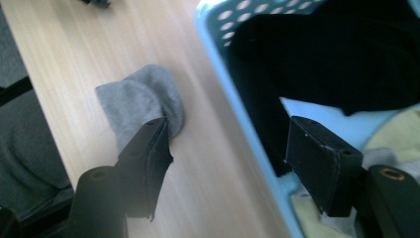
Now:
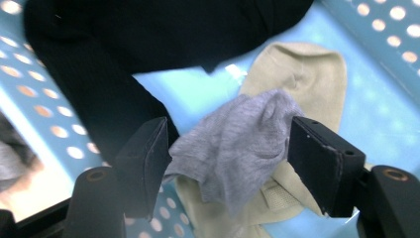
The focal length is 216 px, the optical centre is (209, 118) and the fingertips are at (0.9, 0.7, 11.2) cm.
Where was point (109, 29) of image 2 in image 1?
[274, 54]
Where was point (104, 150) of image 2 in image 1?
[267, 151]
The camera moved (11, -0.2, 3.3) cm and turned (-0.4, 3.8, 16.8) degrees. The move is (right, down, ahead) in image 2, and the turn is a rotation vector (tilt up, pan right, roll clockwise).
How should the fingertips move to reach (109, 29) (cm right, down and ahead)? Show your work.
In image 1: (274, 54)
Lens distortion: small
With the camera's turn undone = (274, 54) rotated by (0.4, -3.8, -16.8) degrees = (238, 40)
Disparity in x = 238 − 109 = 129 px
Pixels from centre = 238 − 209 = 29 px
Depth = (focal length × move right − pixels from centre × move ahead) ÷ disparity = (216 × 11 − 29 × 3.3) ÷ 129 = (2376 − 95.7) ÷ 129 = 2280.3 ÷ 129 = 17.7 cm
Right of the camera ≈ -8.3 cm
Down from the camera ≈ -7.4 cm
From the fingertips = (right, down, depth) − fingertips = (-8.3, -7.4, 17.7) − (0.9, 0.7, 11.2) = (-9.2, -8.1, 6.5) cm
Between the fingers? no
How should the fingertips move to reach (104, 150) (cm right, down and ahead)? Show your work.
In image 1: (267, 151)
Lens distortion: small
With the camera's turn undone = (267, 151) rotated by (0.4, -3.8, -16.8) degrees = (259, 133)
Disparity in x = 259 − 104 = 155 px
Pixels from centre = 259 − 209 = 50 px
Depth = (focal length × move right − pixels from centre × move ahead) ÷ disparity = (216 × 11 − 50 × 3.3) ÷ 155 = (2376 − 165) ÷ 155 = 2211 ÷ 155 = 14.3 cm
Right of the camera = (x − centre x) × depth ÷ focal length = (104 − 209) × 14.3 ÷ 216 = -7.0 cm
Down from the camera = (y − centre y) × depth ÷ focal length = (150 − 118) × 14.3 ÷ 216 = 2.1 cm
From the fingertips = (right, down, depth) − fingertips = (-7.0, 2.1, 14.3) − (0.9, 0.7, 11.2) = (-7.9, 1.4, 3.1) cm
Between the fingers? no
